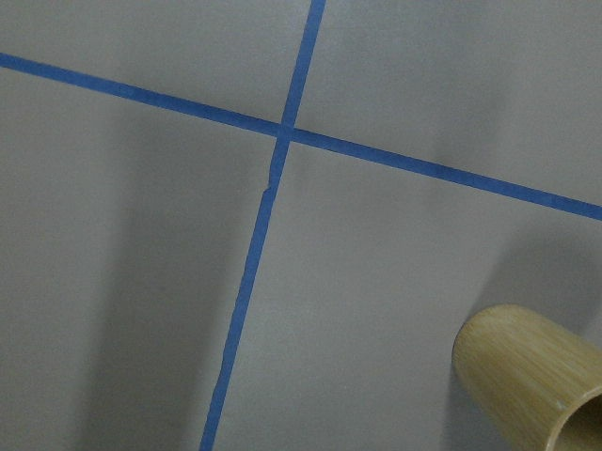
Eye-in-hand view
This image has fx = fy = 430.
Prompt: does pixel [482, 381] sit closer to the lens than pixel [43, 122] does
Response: yes

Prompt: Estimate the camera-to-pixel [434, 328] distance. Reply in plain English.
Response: I'd say 33.4 cm.

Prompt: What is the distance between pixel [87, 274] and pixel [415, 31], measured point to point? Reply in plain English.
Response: I get 30.5 cm.

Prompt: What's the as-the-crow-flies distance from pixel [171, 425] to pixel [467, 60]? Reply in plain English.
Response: Somewhere around 35.8 cm.

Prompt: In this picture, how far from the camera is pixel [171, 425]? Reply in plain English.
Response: Roughly 34.4 cm from the viewpoint.

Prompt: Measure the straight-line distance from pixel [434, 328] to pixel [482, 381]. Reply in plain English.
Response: Straight line: 6.1 cm.

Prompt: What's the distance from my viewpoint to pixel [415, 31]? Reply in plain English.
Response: It's 31.5 cm away.

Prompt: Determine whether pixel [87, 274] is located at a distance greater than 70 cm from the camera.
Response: no

